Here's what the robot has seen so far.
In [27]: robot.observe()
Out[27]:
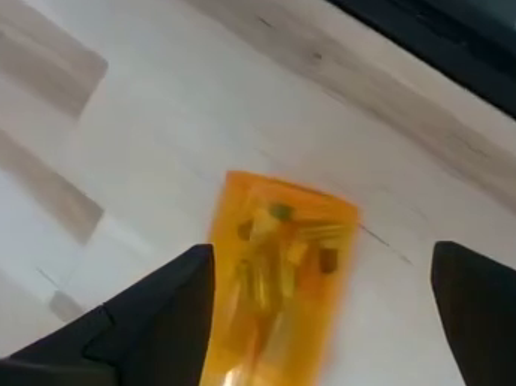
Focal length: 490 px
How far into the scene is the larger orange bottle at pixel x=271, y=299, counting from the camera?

142 mm

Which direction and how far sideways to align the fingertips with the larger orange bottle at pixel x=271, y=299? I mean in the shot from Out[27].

12 mm to the left

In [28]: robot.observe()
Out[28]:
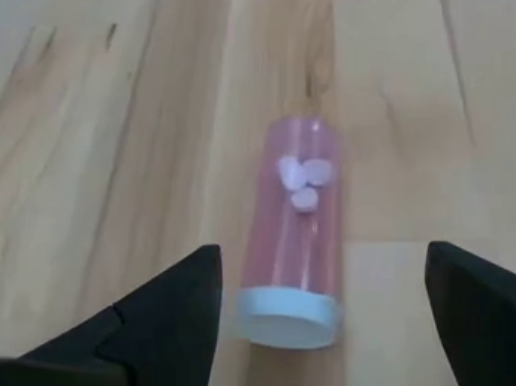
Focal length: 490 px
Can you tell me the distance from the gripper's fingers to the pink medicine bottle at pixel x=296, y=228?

35 mm

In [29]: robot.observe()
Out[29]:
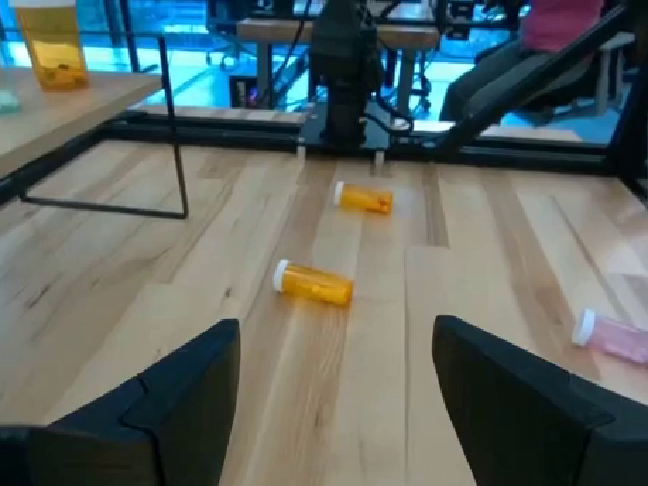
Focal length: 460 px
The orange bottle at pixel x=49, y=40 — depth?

346 mm

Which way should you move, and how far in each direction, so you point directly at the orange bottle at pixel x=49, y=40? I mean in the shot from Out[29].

197 mm to the left, 94 mm up

